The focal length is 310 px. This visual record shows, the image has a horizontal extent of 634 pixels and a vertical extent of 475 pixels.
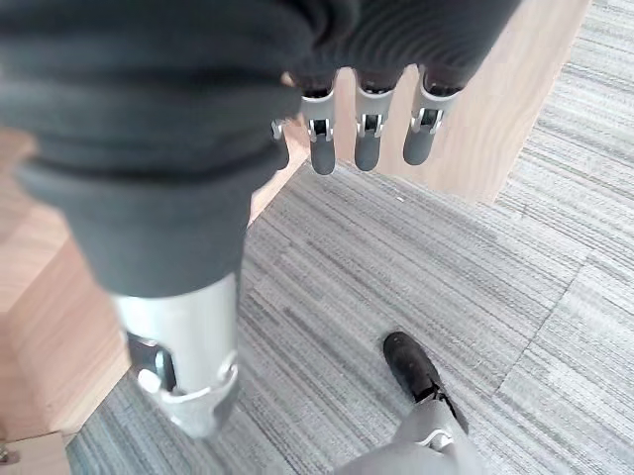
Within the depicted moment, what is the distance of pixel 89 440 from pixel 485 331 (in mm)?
754

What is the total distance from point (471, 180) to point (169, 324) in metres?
0.583

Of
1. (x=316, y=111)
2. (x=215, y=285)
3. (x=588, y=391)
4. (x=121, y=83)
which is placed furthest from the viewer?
(x=588, y=391)

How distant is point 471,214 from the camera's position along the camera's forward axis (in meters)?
0.568

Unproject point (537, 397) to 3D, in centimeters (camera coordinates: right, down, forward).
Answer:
(35.3, 21.7, 47.1)

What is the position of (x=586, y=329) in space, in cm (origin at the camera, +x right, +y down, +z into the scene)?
(43.7, 11.7, 47.9)

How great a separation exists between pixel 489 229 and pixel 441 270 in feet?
0.368

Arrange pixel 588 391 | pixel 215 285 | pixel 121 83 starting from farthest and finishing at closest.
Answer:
1. pixel 588 391
2. pixel 215 285
3. pixel 121 83

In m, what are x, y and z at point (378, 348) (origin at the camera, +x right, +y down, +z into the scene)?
(0.132, 0.165, 0.539)

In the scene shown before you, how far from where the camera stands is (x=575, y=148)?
1.837ft

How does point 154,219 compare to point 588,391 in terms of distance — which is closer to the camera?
point 154,219

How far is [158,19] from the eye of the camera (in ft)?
0.134

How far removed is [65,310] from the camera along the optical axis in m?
0.591

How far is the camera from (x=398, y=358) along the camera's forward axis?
48.6 cm

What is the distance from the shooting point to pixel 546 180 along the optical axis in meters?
0.556

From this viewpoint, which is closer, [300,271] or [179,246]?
[179,246]

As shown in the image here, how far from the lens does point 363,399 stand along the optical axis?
521 millimetres

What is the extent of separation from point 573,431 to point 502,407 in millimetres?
96

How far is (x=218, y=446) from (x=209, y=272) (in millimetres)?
621

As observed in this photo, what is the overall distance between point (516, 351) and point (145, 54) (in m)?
0.603

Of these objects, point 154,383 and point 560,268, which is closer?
point 154,383

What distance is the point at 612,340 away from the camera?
1.532 feet

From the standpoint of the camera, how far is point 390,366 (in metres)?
0.498
